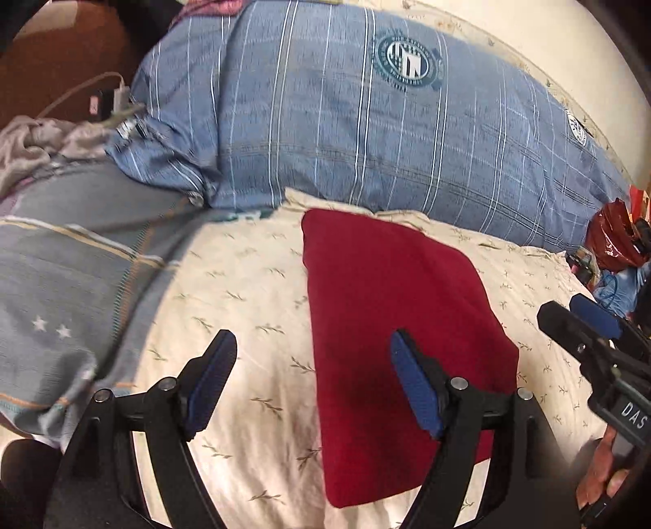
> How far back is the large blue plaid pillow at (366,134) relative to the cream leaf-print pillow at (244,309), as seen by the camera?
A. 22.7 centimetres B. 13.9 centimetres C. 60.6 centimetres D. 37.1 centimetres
B
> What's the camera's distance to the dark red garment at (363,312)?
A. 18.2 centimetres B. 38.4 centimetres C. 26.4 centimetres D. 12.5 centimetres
A
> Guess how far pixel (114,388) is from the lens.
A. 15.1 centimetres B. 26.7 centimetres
A
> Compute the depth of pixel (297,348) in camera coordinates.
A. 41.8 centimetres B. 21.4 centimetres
B
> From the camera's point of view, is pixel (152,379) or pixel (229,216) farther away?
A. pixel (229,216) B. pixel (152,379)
A
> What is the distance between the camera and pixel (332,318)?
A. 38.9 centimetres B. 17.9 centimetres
B
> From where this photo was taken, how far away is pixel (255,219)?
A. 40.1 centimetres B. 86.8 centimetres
A
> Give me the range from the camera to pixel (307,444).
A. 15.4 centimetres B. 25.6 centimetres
A
